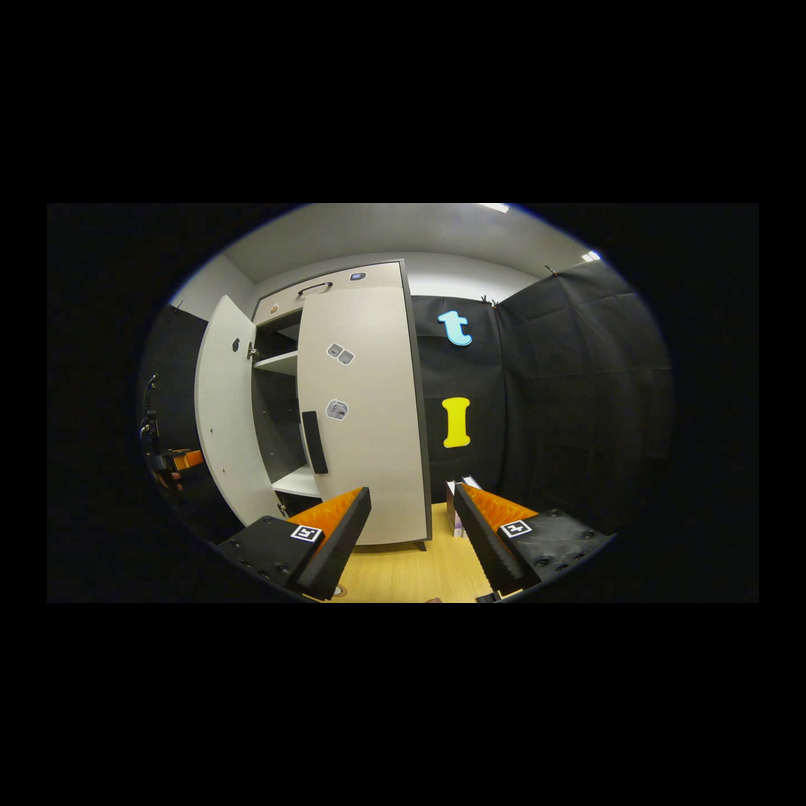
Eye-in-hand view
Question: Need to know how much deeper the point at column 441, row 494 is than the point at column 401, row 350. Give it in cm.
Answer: My estimate is 60.0 cm.

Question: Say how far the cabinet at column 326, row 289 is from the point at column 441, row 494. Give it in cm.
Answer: Roughly 127.5 cm.

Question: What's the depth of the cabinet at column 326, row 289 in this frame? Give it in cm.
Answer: I'd estimate 40.2 cm.

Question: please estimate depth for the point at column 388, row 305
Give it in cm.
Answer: Estimated at 39.0 cm.

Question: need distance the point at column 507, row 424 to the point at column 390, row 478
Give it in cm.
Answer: My estimate is 95.2 cm.

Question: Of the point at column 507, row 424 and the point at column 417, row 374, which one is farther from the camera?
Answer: That would be the point at column 507, row 424.

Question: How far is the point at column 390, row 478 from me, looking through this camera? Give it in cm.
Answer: It's about 39.3 cm away.

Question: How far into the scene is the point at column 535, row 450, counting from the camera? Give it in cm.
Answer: It's about 82.1 cm away.

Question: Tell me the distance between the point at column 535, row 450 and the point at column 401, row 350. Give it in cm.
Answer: Looks like 99.3 cm.

